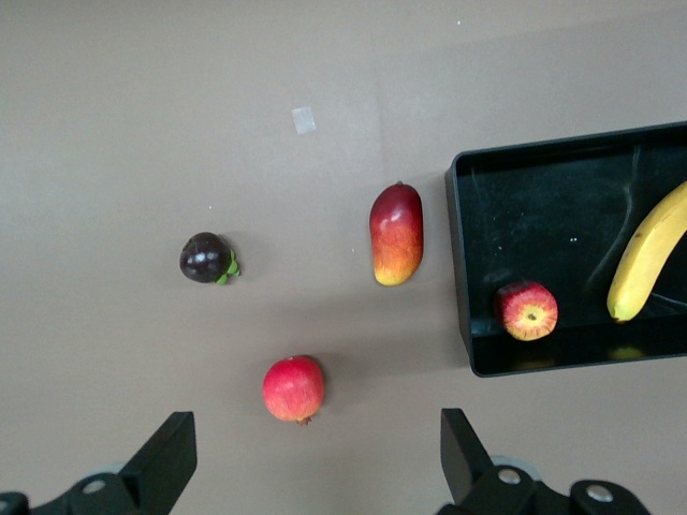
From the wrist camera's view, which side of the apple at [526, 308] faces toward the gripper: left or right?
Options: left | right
left
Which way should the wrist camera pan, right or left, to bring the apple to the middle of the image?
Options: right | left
right
